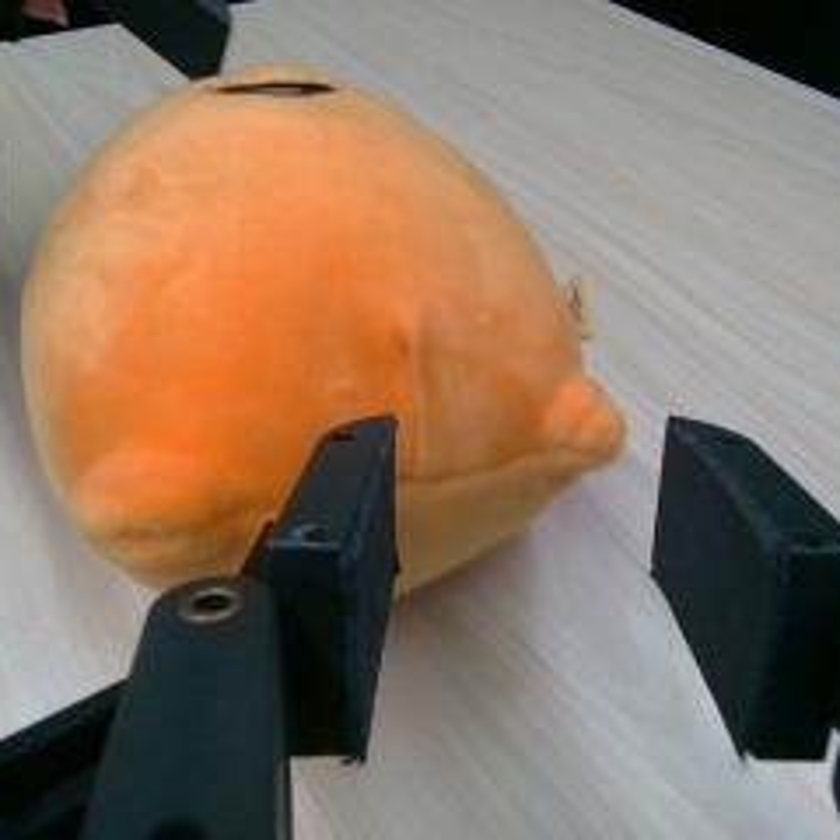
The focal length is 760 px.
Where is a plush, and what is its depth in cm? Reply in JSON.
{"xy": [292, 285], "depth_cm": 13.6}
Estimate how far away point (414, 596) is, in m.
0.20
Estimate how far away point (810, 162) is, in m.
0.40
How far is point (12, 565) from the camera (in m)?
0.21
